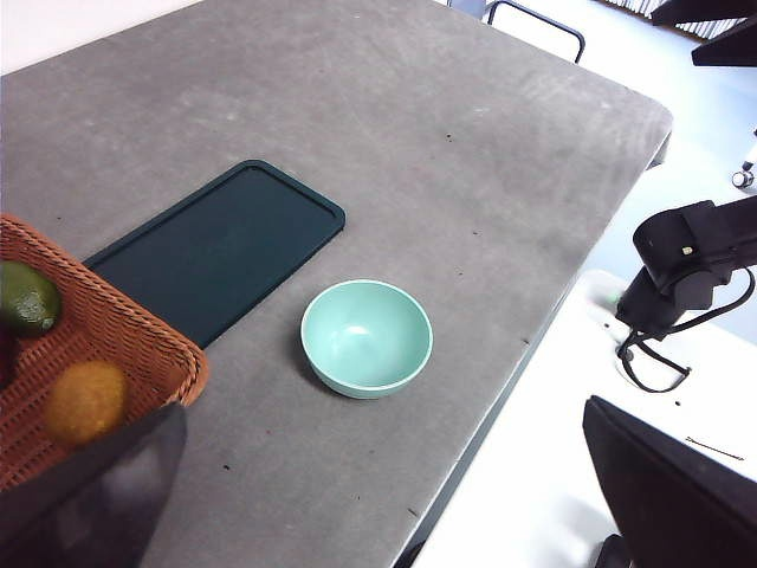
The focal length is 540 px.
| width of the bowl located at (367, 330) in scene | 0.119 m |
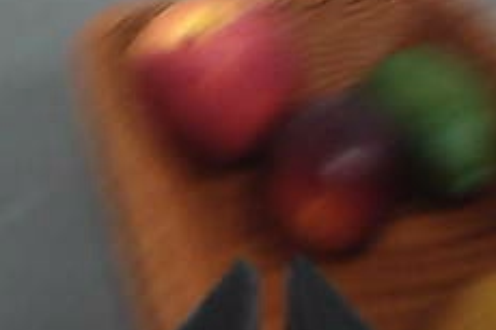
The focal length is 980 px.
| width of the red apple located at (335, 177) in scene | 0.053 m |
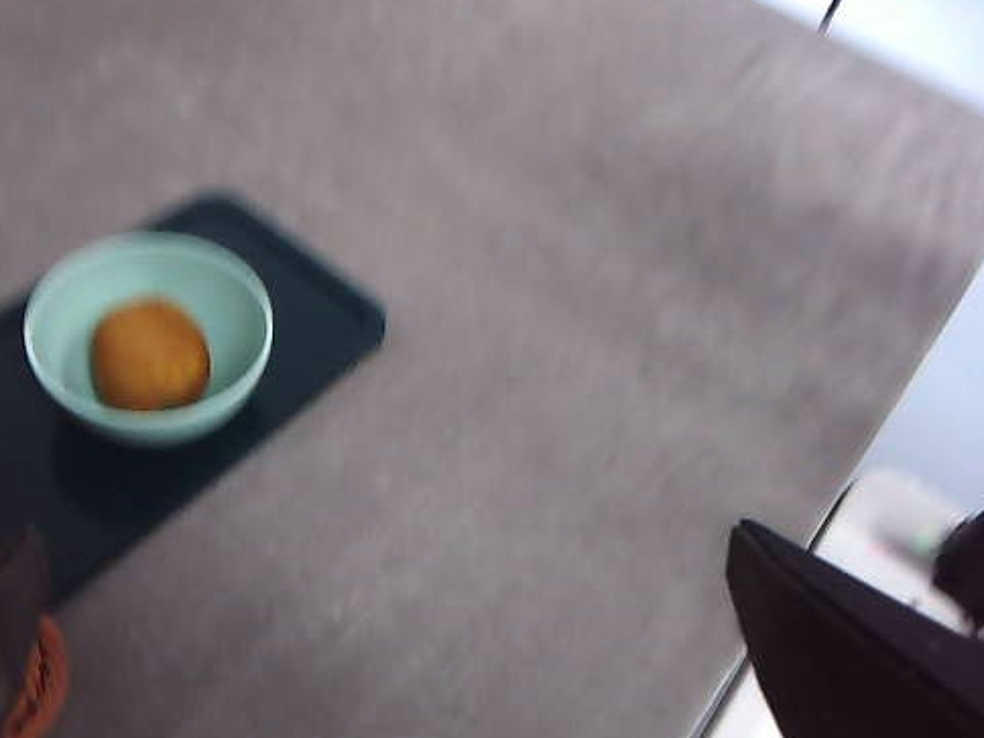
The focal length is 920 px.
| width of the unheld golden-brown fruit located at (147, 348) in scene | 0.057 m |
